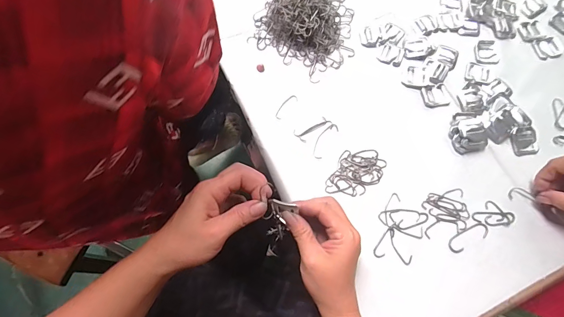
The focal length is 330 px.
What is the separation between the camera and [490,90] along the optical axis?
44.1 centimetres

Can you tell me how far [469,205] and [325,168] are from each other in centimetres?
17.8

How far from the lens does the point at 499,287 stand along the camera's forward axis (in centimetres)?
36.6

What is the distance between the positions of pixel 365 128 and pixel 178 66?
0.854ft

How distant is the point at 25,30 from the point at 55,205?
0.16m

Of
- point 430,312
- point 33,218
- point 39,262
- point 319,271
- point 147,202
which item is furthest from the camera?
point 39,262

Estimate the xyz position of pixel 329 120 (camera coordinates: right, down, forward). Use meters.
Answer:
(0.062, -0.050, 0.429)

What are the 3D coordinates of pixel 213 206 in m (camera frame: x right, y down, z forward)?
(-0.063, 0.044, 0.300)

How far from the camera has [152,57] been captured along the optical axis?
203 millimetres

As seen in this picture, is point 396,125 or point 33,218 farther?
point 396,125

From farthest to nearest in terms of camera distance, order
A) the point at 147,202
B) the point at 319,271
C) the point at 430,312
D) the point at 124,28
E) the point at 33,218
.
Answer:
the point at 147,202, the point at 430,312, the point at 319,271, the point at 33,218, the point at 124,28

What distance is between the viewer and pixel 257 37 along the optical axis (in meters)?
0.47

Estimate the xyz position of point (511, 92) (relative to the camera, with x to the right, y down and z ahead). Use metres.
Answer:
(0.309, -0.089, 0.440)

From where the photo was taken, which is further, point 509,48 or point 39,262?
point 39,262

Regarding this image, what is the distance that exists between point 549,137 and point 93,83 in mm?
511

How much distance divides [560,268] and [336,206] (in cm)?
26.8

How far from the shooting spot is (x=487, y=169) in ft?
1.33

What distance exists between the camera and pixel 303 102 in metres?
0.44

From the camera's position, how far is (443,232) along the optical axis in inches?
15.05

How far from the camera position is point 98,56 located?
0.568ft

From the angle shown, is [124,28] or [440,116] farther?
[440,116]

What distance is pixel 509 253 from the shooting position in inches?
14.86

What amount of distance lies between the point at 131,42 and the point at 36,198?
0.13 meters
